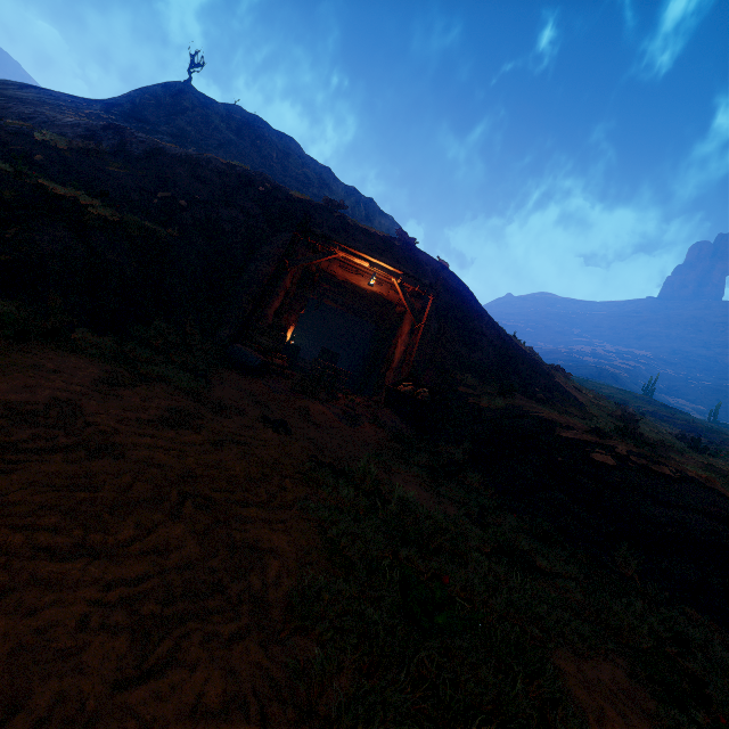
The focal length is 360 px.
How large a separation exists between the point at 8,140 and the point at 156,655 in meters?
17.4

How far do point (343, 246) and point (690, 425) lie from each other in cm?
4107

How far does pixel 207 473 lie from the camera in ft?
11.6

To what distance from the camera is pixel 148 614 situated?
1.79 m

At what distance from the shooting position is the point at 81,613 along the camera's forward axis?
166 cm

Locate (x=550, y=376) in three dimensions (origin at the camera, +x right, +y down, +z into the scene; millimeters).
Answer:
(7951, 511, 15562)

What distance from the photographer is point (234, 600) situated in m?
2.11

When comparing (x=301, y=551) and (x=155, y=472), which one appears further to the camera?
(x=155, y=472)

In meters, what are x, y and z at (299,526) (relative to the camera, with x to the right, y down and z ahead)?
(-0.59, 1.46, 3.28)

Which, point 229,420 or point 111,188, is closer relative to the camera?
point 229,420

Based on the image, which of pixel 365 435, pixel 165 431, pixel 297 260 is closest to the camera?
pixel 165 431

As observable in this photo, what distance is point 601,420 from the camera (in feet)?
41.3

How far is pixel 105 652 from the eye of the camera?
5.08 ft

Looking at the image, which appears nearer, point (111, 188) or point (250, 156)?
point (111, 188)

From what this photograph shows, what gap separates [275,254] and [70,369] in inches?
374

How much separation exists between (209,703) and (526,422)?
9.07 meters

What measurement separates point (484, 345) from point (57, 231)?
44.7 ft

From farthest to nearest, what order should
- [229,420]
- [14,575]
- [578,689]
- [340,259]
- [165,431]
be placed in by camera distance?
[340,259], [229,420], [165,431], [578,689], [14,575]

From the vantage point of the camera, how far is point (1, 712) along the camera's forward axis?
1236 mm

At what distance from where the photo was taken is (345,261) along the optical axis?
13391 millimetres

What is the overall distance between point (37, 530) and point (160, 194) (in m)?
14.5

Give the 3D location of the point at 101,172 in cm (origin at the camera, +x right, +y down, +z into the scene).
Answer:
(-927, -678, 1287)

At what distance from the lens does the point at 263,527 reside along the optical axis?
3014 millimetres
